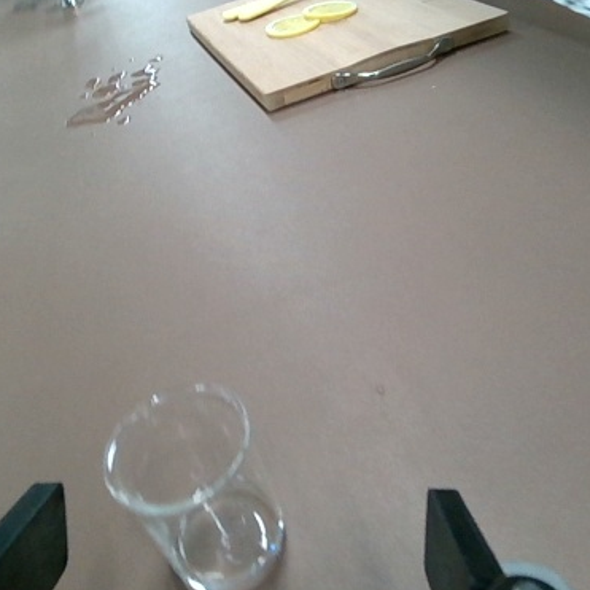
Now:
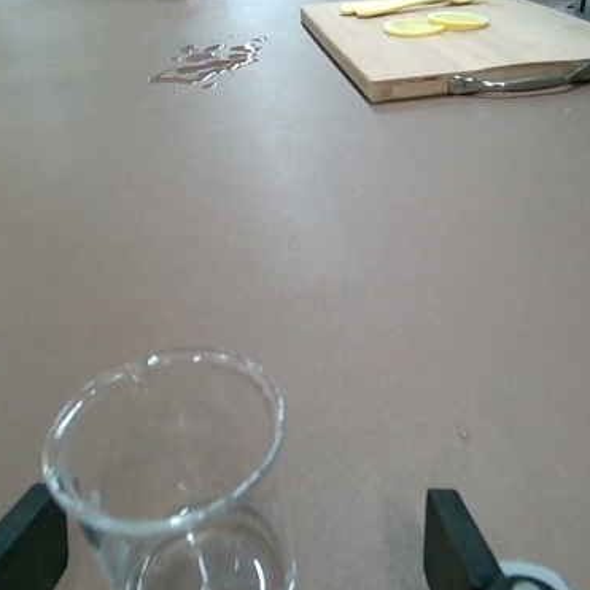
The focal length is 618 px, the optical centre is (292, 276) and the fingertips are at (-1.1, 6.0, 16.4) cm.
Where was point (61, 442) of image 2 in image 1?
[112, 469]
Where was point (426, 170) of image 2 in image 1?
[325, 172]
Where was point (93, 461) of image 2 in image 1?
[126, 473]
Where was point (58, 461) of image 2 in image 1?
[114, 480]
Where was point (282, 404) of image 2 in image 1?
[245, 411]
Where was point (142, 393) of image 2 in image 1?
[152, 422]
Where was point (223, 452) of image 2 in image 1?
[215, 445]
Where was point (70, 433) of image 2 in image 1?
[116, 462]
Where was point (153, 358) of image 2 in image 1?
[154, 399]
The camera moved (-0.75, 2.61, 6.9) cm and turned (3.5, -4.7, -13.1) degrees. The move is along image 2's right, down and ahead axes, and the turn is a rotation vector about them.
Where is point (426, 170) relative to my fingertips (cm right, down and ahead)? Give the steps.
Same point in image 1: (325, 172)
Lens distortion: small
Without the rotation = (325, 172) rotated by (-3.5, 4.7, 13.1) degrees = (394, 225)
Disparity in y = 225 - 170 = 55 px
Pixels from centre = 225 - 276 = -51 px
Depth = (focal length * move down - pixels from centre * move ahead) / disparity = (618 * 2.61 - (-51) * 6.9) / 55 = (1612.98 - (-351.9)) / 55 = 1964.88 / 55 = 35.7 cm
Right of the camera = (x - centre x) * depth / focal length = (426 - 292) * 35.7 / 618 = 7.7 cm
Down from the camera = (y - centre y) * depth / focal length = (170 - 276) * 35.7 / 618 = -6.1 cm
Offset = (right, down, depth) - fingertips = (7.7, -6.1, 35.7) - (-1.1, 6.0, 16.4) = (8.8, -12.1, 19.3) cm
Is that point where the fingertips would close? no
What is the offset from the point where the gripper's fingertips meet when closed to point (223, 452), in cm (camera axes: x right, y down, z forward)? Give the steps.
Same point in image 1: (215, 445)
Lens distortion: small
Without the rotation = (215, 445) rotated by (-3.5, 4.7, 13.1) degrees = (224, 468)
Disparity in y = 468 - 452 = 16 px
Pixels from centre = 468 - 276 = 192 px
Depth = (focal length * move down - pixels from centre * move ahead) / disparity = (618 * 2.61 - 192 * 6.9) / 16 = (1612.98 - 1324.8) / 16 = 288.18 / 16 = 18.0 cm
Right of the camera = (x - centre x) * depth / focal length = (223 - 292) * 18.0 / 618 = -2.0 cm
Down from the camera = (y - centre y) * depth / focal length = (452 - 276) * 18.0 / 618 = 5.1 cm
Offset = (right, down, depth) - fingertips = (-2.0, 5.1, 18.0) - (-1.1, 6.0, 16.4) = (-0.9, -0.9, 1.6) cm
Is that point where the fingertips would close? no
